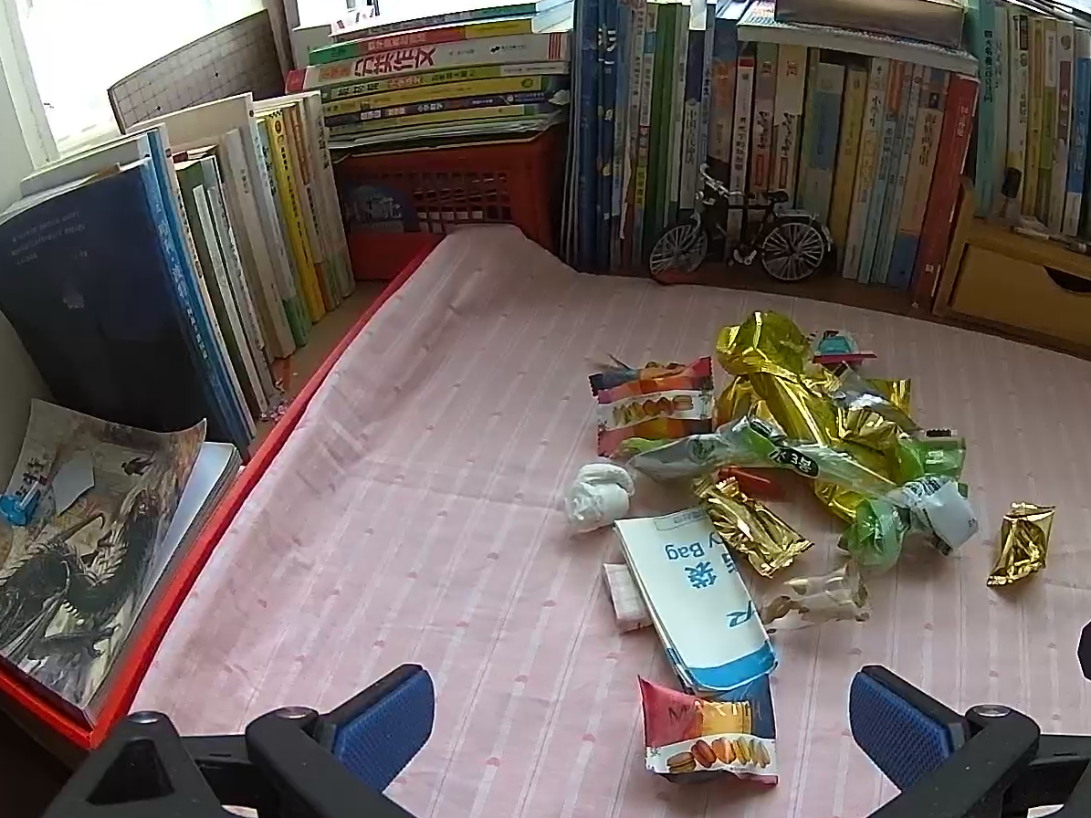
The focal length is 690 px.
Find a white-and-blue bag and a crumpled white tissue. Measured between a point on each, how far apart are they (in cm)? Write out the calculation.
White-and-blue bag: pixel (696, 599), depth: about 37.9 cm
Crumpled white tissue: pixel (596, 496), depth: about 40.0 cm
Offset in the image plane: about 8.1 cm
Depth offset = 40.0 - 37.9 = 2.1 cm
Total distance = sqrt(offset in the image plane^2 + depth offset^2) = sqrt(8.1^2 + 2.1^2) = 8.4 cm
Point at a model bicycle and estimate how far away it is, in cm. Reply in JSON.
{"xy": [741, 234], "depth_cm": 58.8}
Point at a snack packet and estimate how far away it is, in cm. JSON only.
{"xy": [709, 740], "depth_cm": 29.7}
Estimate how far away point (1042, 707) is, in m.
0.336
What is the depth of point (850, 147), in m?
0.526
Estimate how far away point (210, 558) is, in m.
0.345
